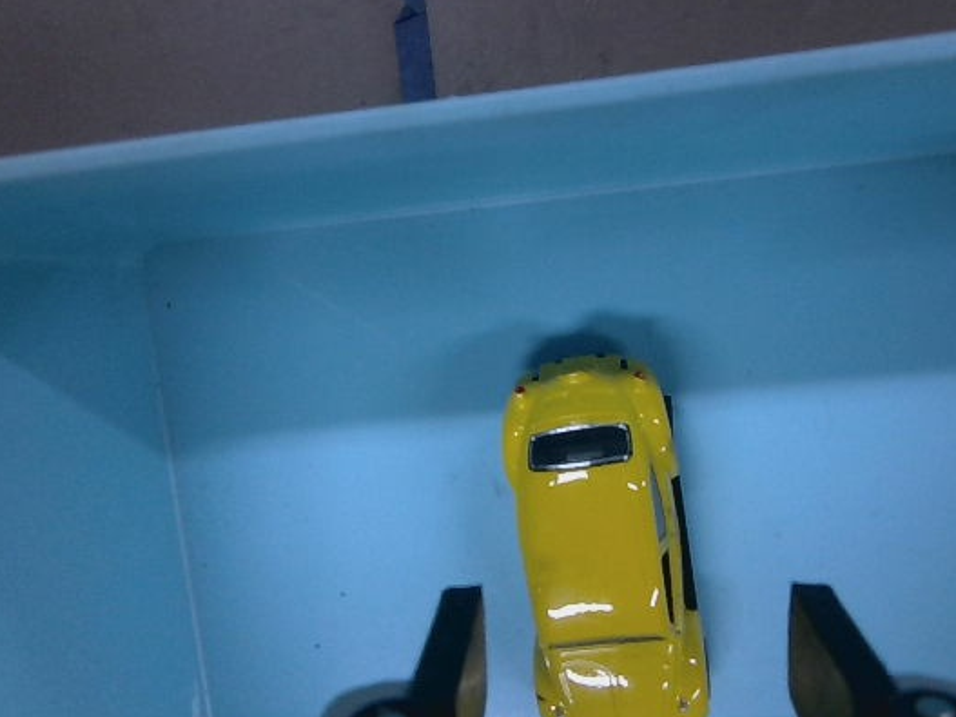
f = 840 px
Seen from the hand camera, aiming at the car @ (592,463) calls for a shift up.
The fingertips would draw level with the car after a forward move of 5 cm.
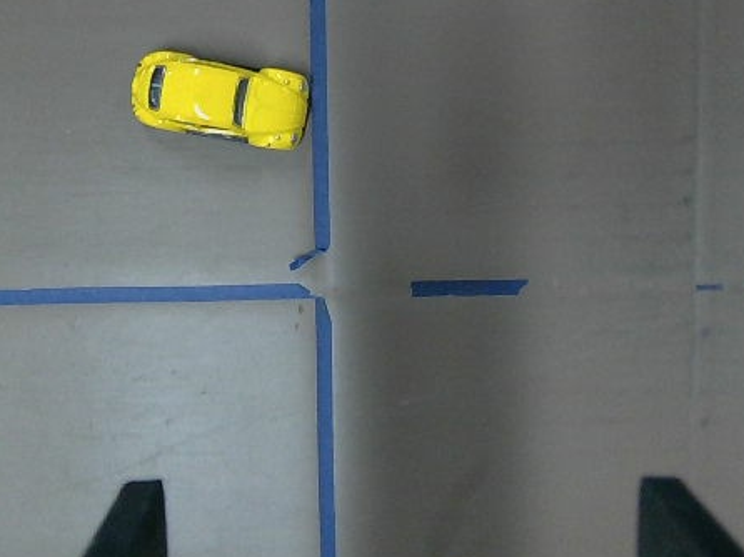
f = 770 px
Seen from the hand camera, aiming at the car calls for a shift up.
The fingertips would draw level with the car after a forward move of 30 cm.
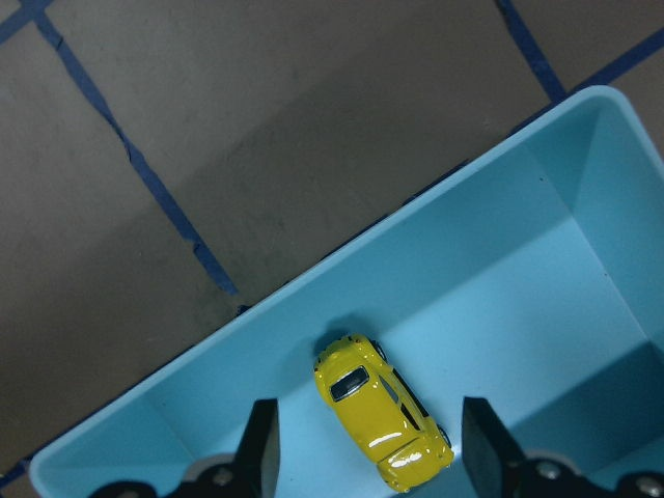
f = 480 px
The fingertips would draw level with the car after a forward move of 12 cm.
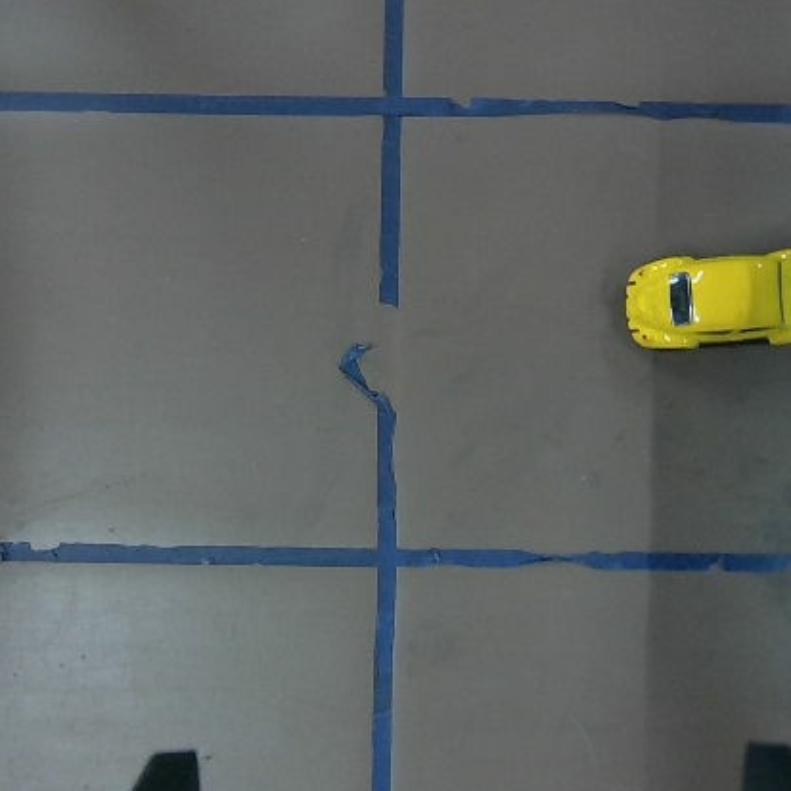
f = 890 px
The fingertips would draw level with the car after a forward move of 29 cm.
